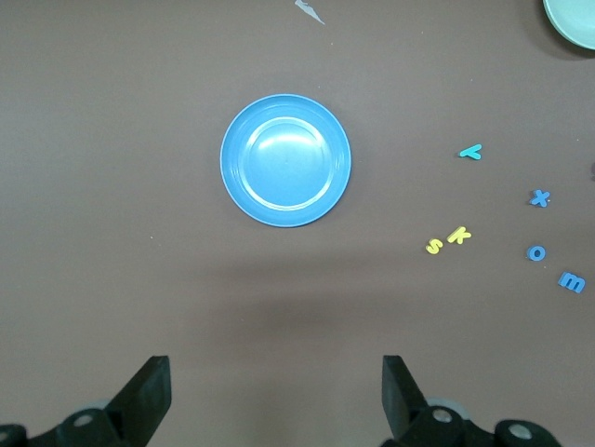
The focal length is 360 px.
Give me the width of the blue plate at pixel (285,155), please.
It's about 19.8 cm across.
